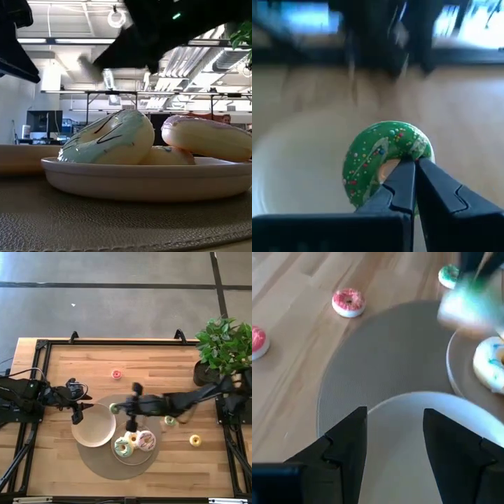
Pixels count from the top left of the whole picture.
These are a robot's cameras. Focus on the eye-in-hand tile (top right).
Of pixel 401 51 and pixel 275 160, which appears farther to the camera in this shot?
pixel 401 51

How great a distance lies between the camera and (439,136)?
0.333 m

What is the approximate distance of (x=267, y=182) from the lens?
251 millimetres

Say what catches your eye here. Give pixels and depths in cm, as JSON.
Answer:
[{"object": "green sprinkled donut", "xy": [382, 160], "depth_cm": 10.6}]

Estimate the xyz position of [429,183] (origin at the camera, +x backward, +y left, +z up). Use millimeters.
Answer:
(-76, -18, -19)

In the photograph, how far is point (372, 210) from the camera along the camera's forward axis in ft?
0.195

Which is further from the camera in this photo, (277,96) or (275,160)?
(277,96)

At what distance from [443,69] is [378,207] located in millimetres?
464

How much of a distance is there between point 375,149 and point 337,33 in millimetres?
504

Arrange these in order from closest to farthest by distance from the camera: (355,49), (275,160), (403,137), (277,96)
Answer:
(403,137), (275,160), (277,96), (355,49)

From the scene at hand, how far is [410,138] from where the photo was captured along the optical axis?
10.6cm

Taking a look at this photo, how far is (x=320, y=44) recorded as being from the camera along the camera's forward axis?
0.495 m

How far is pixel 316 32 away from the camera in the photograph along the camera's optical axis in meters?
0.539

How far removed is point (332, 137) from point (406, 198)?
0.251 m

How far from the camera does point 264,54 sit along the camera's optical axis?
0.459m

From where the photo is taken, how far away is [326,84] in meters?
0.424

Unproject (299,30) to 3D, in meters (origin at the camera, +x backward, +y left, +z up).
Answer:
(-0.534, 0.179, 0.219)

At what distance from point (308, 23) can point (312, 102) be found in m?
0.295
